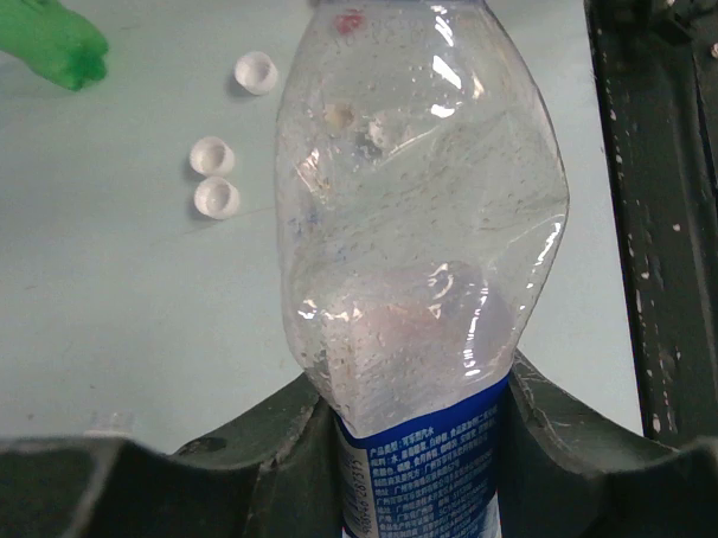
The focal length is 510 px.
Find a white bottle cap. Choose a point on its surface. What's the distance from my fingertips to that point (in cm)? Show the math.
Where the fingertips would meet: pixel (426, 346), depth ≈ 14.9 cm
White bottle cap: pixel (216, 196), depth ≈ 39.8 cm
Forward = object depth − fingertip depth = 39.8 − 14.9 = 24.9 cm
Right of the fingertips ≈ -16.9 cm
Down from the fingertips ≈ -8.8 cm
Distance = √(forward² + right² + down²) = √(24.9² + (-16.9)² + (-8.8)²) = 31.4 cm
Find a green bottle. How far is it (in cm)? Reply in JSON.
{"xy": [31, 29], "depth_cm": 37.8}
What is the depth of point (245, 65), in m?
0.411
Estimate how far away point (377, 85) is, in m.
0.085
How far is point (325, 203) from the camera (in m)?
0.086
